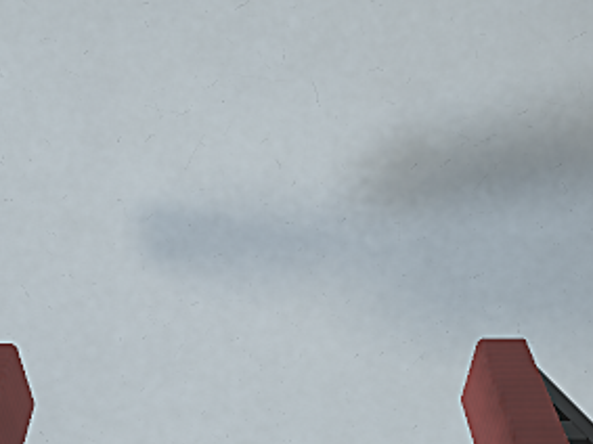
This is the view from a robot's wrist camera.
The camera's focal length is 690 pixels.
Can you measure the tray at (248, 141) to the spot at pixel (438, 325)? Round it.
3 in.
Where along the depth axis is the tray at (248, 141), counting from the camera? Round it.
5 in.
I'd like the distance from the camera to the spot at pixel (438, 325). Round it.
7 in.
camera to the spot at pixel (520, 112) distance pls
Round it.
5 in.
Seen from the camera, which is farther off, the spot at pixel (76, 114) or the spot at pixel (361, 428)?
The spot at pixel (361, 428).
